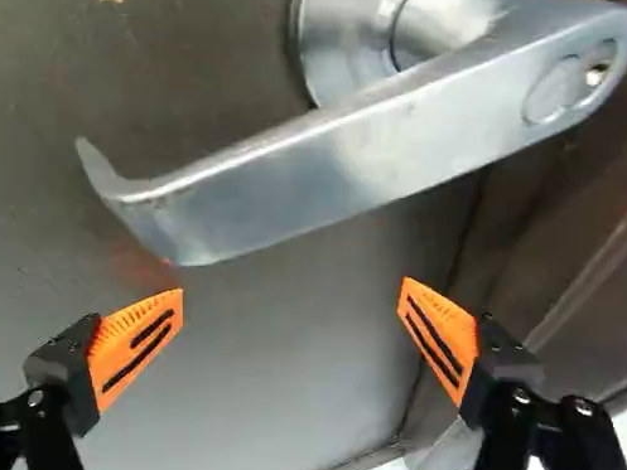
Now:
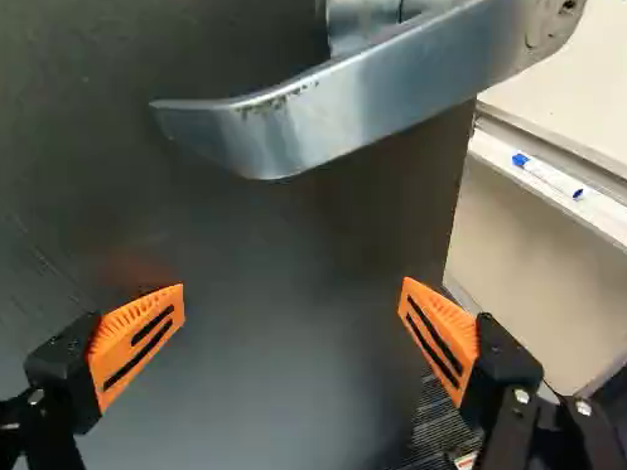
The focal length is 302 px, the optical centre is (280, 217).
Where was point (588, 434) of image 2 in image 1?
on the gripper
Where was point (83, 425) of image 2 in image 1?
on the gripper
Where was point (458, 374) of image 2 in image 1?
on the gripper
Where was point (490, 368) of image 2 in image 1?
on the gripper
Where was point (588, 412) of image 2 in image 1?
on the gripper
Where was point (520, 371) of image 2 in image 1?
on the gripper
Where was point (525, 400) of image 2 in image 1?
on the gripper
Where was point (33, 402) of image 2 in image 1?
on the gripper
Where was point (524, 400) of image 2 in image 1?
on the gripper
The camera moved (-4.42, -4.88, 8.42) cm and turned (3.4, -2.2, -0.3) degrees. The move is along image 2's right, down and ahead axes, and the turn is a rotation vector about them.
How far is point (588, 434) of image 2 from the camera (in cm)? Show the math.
Match in image 1: it moves with the camera, so can't triangulate
Depth ≈ 8.9 cm
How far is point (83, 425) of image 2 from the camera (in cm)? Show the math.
Match in image 1: it moves with the camera, so can't triangulate
Depth ≈ 11.0 cm
